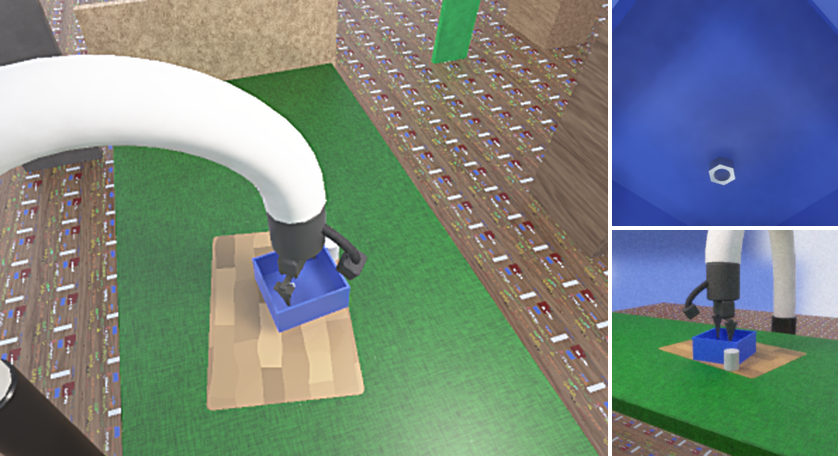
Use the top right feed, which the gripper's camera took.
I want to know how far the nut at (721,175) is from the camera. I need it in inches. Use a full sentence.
Relative to the camera, the nut at (721,175) sits at a depth of 5.0 in.
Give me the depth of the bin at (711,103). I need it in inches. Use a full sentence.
The estimated depth of the bin at (711,103) from the camera is 4.4 in.
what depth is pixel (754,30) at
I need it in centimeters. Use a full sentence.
Pixel (754,30) appears at a camera distance of 9.7 cm.
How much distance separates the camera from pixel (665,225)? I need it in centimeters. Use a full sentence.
Pixel (665,225) appears at a camera distance of 13.7 cm.
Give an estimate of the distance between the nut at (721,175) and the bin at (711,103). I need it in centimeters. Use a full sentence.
Taking depth into account, the nut at (721,175) and the bin at (711,103) are 3.3 cm apart.
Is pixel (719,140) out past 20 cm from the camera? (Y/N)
N
